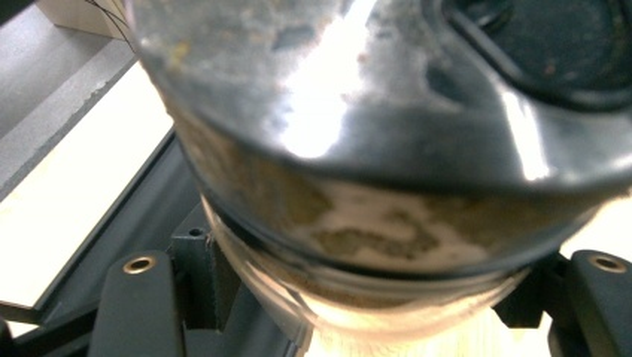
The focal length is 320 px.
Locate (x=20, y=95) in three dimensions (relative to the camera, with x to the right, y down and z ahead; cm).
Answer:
(-136.0, -38.2, 147.5)

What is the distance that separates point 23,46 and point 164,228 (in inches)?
82.57

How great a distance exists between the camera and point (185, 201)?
0.290 metres

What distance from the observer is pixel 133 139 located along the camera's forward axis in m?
0.345

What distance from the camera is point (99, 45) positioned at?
5.503 ft

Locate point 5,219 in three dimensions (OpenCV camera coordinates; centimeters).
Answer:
(-29.8, 3.9, 30.9)

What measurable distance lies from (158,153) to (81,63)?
1.727m

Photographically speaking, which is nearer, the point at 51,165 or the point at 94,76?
the point at 51,165

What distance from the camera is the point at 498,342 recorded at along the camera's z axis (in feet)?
0.765

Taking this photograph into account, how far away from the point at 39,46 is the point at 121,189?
1976 millimetres

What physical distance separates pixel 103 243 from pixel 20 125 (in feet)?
5.137

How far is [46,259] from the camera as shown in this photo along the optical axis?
0.284m

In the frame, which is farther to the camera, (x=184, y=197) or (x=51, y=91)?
(x=51, y=91)

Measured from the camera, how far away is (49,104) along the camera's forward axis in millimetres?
1444

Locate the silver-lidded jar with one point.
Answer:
(373, 185)

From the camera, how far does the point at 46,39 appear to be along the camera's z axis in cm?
170.7

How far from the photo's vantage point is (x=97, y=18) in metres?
1.643
